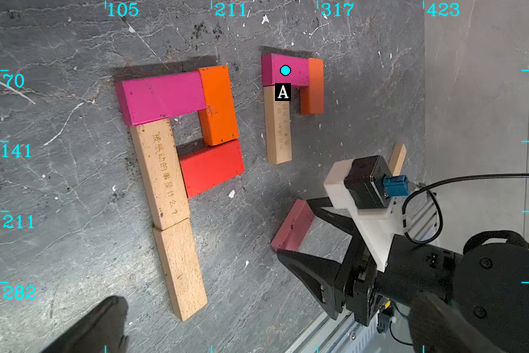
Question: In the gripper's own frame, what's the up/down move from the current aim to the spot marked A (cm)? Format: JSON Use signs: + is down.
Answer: {"down_cm": -2.1}

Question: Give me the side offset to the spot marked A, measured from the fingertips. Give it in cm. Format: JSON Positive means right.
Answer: {"right_cm": 1.6}

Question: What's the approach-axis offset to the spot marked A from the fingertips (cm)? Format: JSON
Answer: {"value_cm": 23.7}

